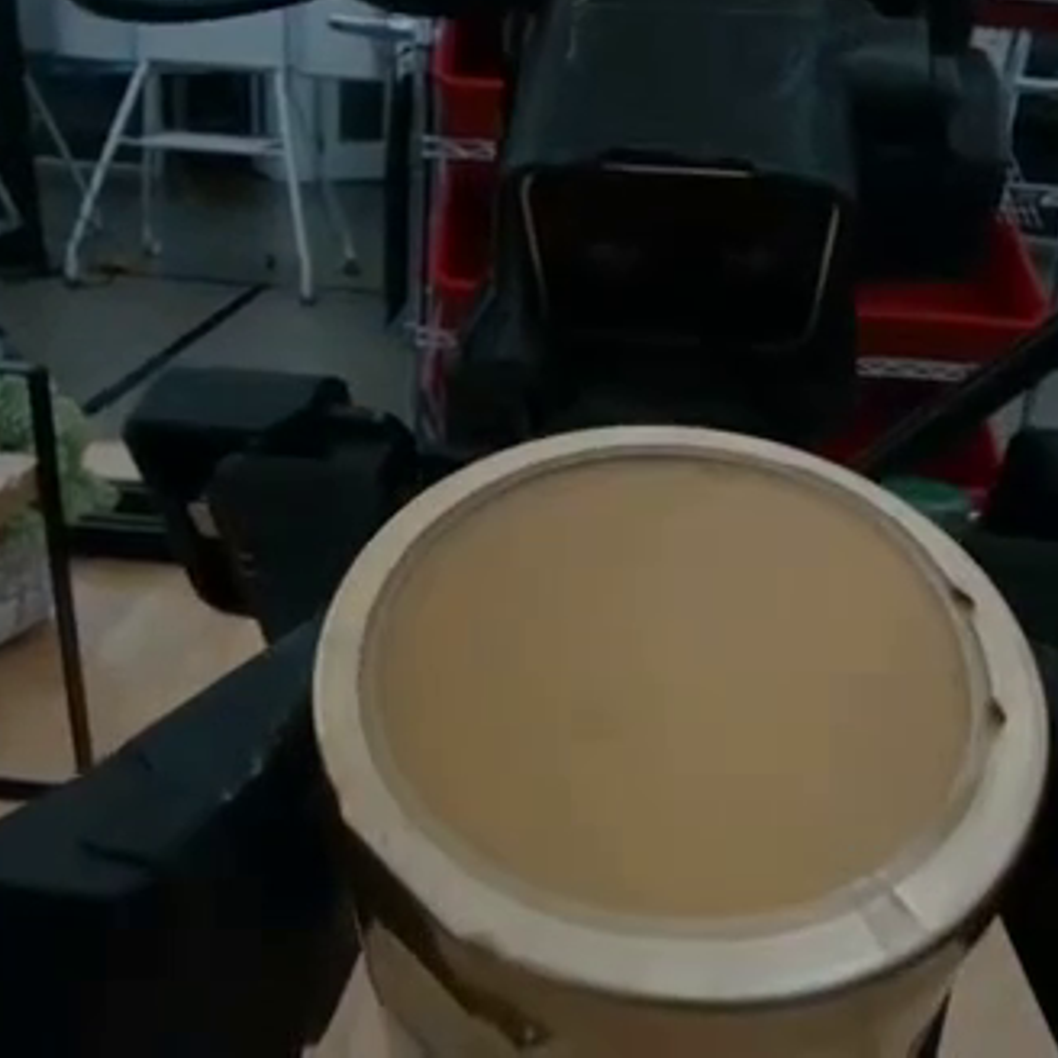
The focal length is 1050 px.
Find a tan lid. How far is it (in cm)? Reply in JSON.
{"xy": [666, 701], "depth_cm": 8.6}
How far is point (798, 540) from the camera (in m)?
0.094
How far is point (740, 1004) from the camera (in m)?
0.065
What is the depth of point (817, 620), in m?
0.090
